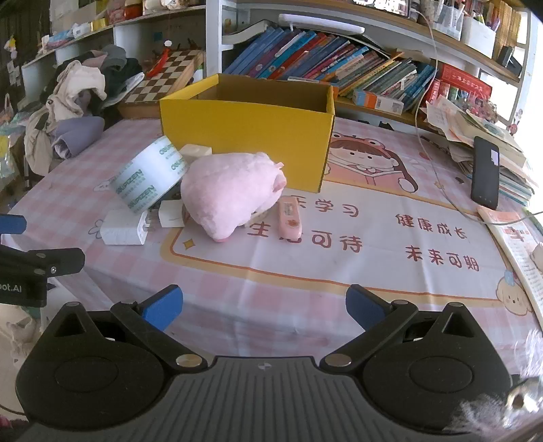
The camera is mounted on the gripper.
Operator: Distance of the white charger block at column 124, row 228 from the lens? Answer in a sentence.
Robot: From the viewpoint of this photo, the white charger block at column 124, row 228 is 0.251 metres away.
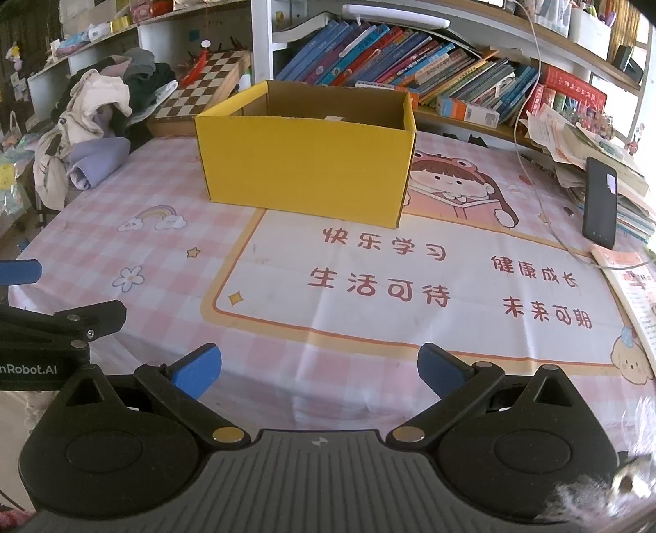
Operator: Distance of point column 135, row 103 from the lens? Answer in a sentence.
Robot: From the viewpoint of this photo, point column 135, row 103 is 0.520 metres away.
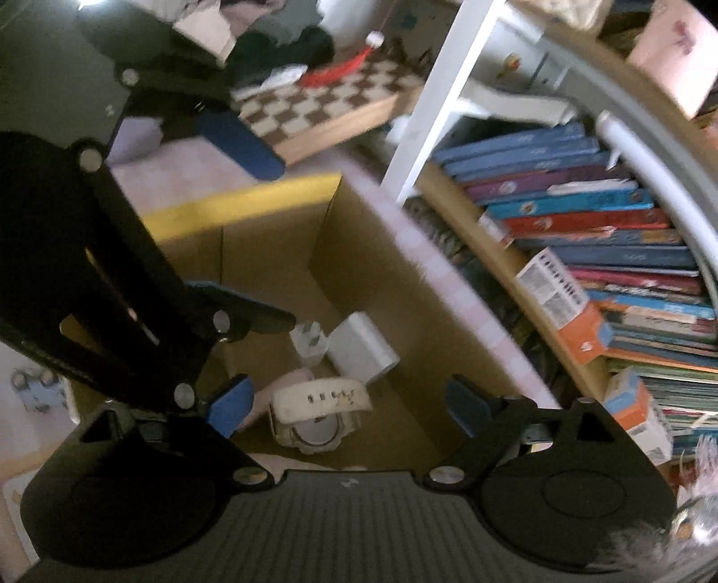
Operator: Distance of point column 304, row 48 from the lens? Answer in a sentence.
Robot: From the viewpoint of this photo, point column 304, row 48 is 0.463 metres away.
